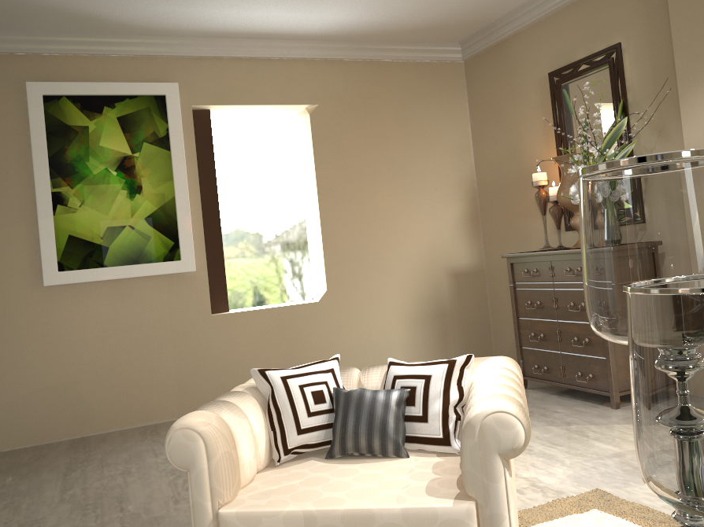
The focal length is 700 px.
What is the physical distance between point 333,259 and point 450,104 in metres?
1.50

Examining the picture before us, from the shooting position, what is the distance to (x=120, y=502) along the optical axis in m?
2.84

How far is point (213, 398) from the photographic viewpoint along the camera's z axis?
440 centimetres

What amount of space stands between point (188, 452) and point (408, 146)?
3672 millimetres

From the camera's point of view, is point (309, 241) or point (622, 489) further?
point (309, 241)

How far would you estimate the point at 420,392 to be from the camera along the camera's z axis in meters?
1.88

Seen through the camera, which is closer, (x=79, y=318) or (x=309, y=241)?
(x=79, y=318)

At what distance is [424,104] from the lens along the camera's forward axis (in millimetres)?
5047

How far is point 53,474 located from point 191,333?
1.23 metres

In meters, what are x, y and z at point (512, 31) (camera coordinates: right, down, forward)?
(1.06, -1.54, 4.57)

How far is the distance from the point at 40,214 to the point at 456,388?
9.84 ft

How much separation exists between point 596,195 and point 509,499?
0.73 meters

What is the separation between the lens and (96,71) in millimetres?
4174

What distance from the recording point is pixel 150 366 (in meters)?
4.25

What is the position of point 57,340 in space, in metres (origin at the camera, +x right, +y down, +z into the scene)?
(-1.70, 0.44, 4.05)

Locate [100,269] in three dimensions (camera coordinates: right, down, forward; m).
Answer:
(-1.47, 0.03, 4.10)

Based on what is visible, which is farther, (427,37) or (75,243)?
(427,37)

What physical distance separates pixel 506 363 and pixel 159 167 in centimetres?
295

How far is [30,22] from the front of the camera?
12.7 feet

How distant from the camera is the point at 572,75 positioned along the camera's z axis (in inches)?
161

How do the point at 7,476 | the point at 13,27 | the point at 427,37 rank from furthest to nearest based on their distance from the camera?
the point at 427,37 > the point at 13,27 > the point at 7,476

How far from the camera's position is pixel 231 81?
4.49 meters

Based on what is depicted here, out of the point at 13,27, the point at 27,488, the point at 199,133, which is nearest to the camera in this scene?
the point at 27,488
